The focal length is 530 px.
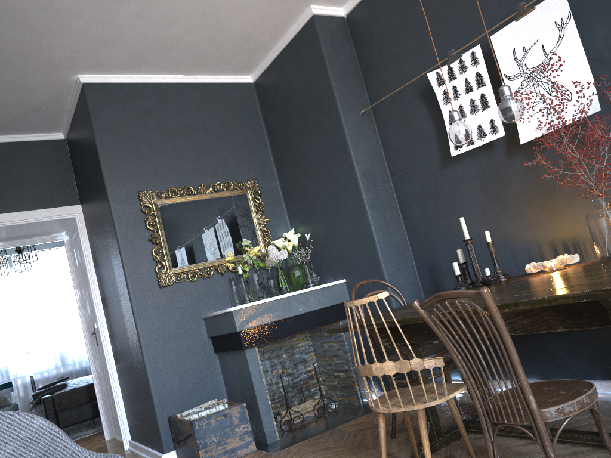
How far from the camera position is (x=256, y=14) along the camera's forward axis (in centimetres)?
388

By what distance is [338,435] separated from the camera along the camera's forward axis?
3421 mm

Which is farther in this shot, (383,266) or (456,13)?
(383,266)

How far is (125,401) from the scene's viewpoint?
4.67 meters

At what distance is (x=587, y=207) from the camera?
109 inches

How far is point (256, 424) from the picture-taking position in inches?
147

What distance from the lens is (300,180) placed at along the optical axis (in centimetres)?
450

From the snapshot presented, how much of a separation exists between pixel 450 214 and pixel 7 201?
3.80 meters

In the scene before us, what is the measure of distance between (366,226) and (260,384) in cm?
135

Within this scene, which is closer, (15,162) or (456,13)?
(456,13)

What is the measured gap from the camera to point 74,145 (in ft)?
15.6

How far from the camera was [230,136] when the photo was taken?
183 inches

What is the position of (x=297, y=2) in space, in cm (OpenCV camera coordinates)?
(-6, -172, 387)

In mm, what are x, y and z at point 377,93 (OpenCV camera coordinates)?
(544, -1077, 3969)

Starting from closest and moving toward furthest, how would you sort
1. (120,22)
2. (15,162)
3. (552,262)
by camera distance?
(552,262)
(120,22)
(15,162)

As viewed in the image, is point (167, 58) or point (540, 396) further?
point (167, 58)

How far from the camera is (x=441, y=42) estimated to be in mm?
3402

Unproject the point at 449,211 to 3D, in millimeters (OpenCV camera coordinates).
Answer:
(968, -176, 3570)

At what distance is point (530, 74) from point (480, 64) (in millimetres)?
338

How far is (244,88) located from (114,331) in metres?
2.45

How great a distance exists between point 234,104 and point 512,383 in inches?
148

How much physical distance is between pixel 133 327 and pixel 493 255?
8.61 feet

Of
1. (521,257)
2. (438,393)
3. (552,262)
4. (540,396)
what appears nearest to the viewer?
(540,396)
